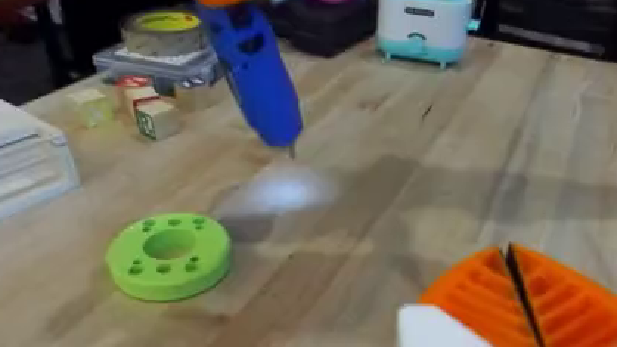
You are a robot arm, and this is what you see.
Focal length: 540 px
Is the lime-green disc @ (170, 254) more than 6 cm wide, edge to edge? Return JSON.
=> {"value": true}
